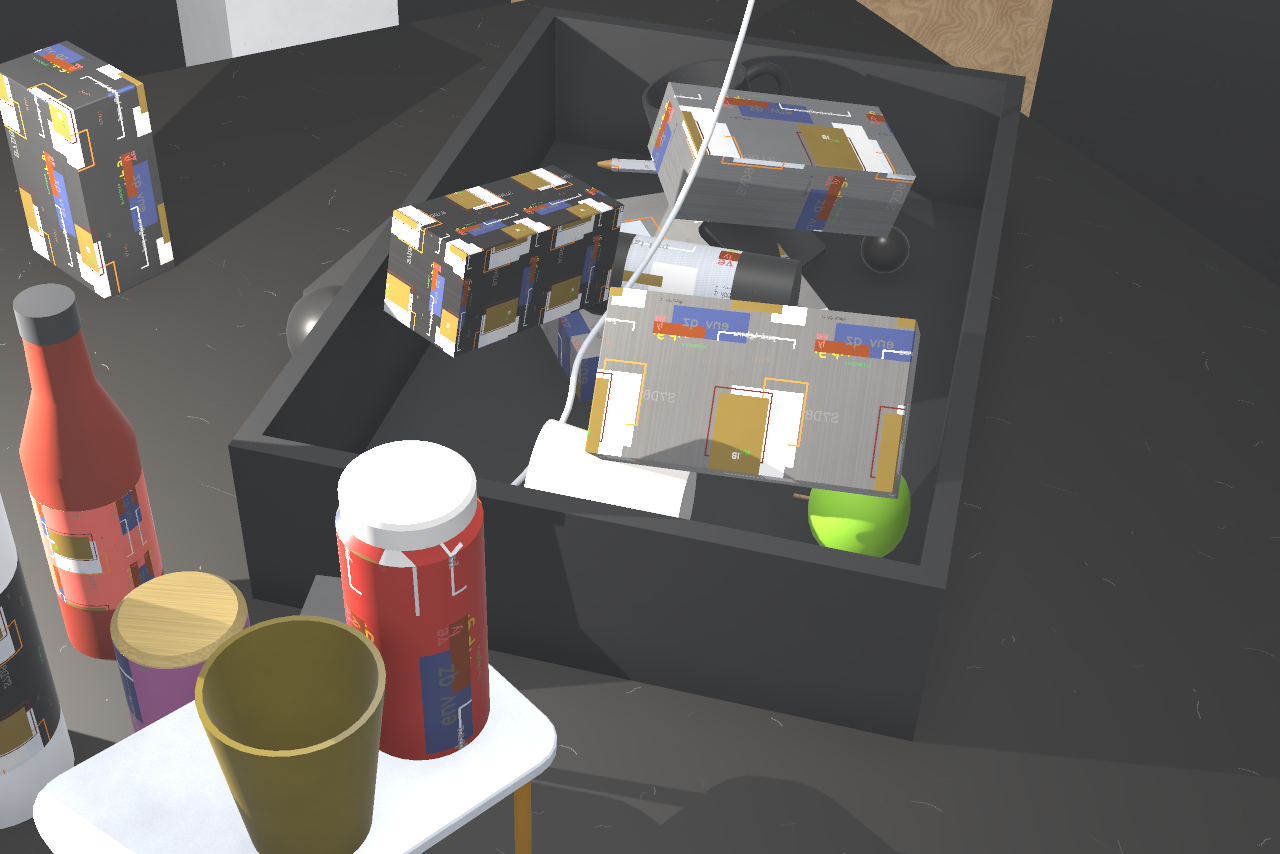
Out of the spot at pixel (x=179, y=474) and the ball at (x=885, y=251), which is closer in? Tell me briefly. The spot at pixel (x=179, y=474).
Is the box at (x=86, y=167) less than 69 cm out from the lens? no
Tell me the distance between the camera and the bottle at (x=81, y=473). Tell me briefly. About 85.5 cm from the camera.
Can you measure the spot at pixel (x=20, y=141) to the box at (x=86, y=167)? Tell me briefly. Roughly 7.6 cm.
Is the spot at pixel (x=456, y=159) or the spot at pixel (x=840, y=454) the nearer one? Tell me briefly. The spot at pixel (x=840, y=454) is nearer the lens.
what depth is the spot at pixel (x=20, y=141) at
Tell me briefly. It's 119.1 cm away.
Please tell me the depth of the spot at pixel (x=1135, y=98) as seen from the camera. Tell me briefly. Roughly 289.9 cm from the viewpoint.
